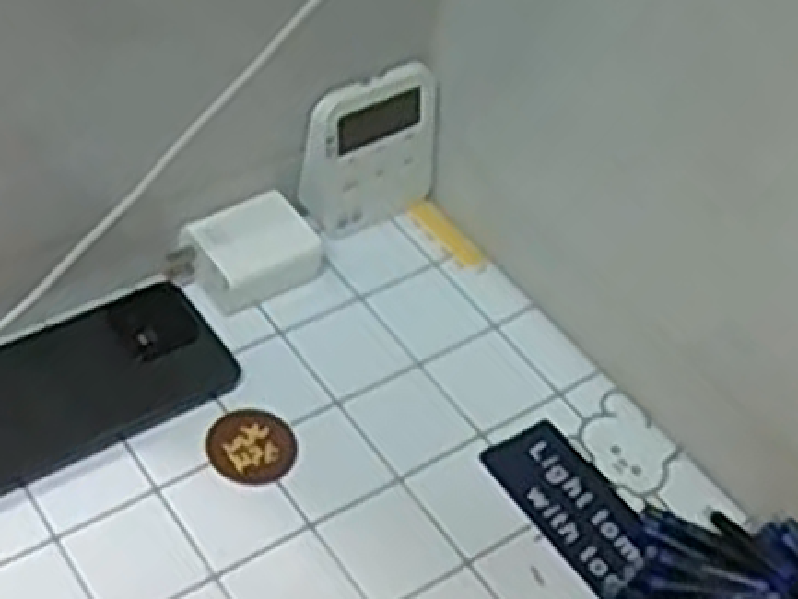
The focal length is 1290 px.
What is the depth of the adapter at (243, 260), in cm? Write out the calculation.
Opposite edges: (195, 278), (315, 229)
Real span ~ 6.4 cm
Span in pixels = sqrt((315 - 195)**2 + (278 - 229)**2) = 130 px
Depth = focal length * real span / span in pixels = 1290 * 6.4 / 130 = 63.5 cm
